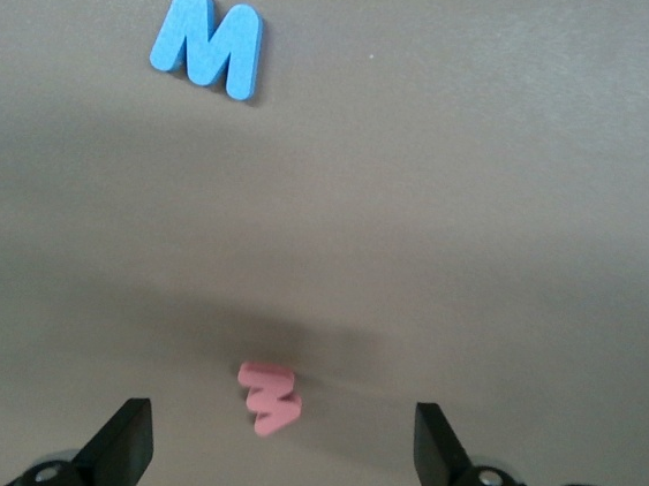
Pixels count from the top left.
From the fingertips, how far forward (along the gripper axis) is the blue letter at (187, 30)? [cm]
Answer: 0.6
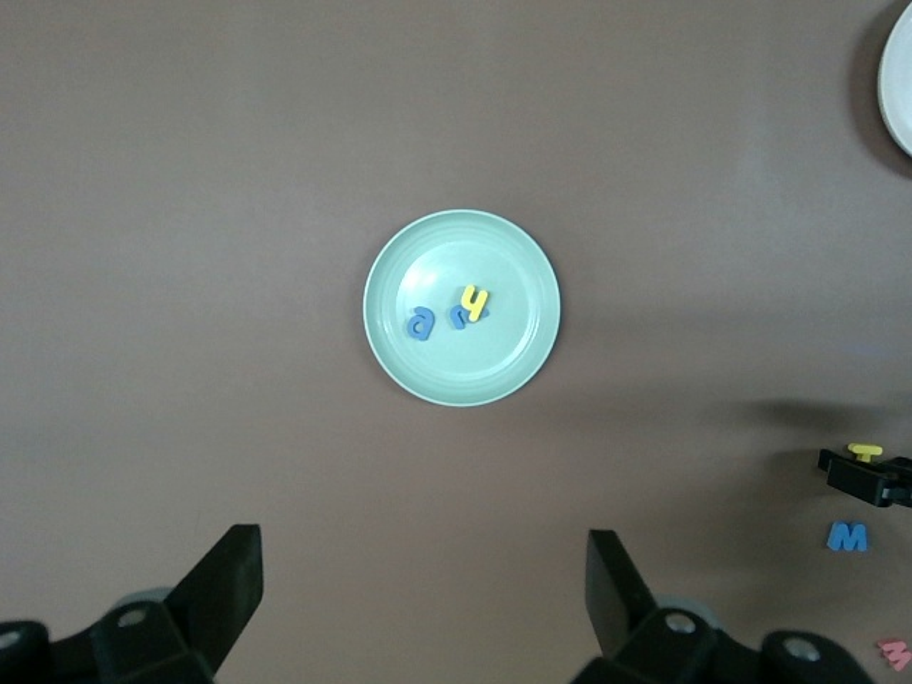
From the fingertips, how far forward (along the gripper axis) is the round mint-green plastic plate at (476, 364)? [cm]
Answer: 42.2
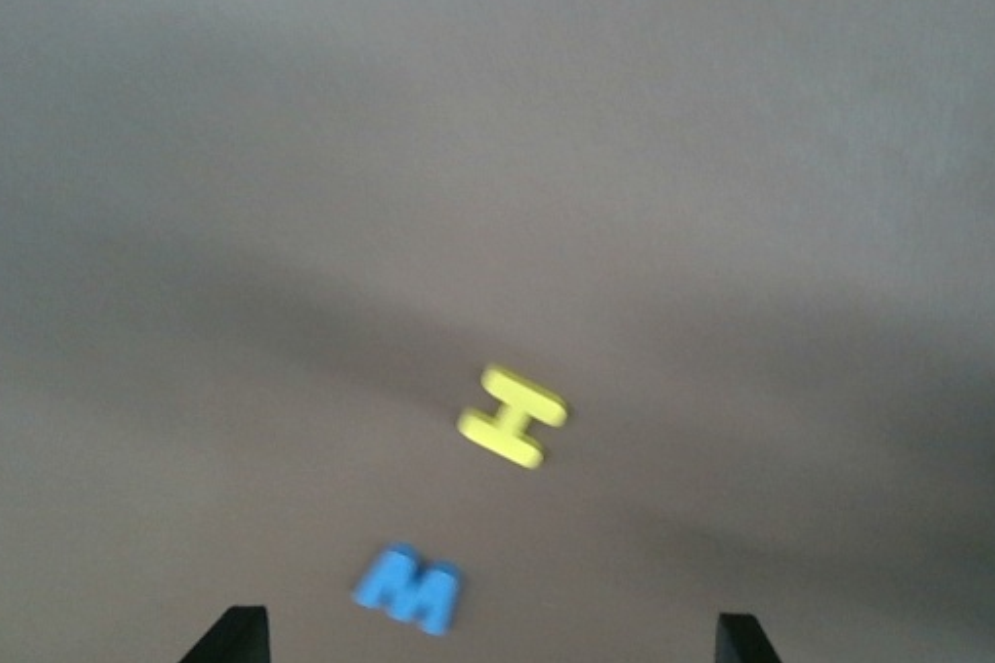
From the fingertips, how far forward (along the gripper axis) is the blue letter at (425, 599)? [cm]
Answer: 14.9
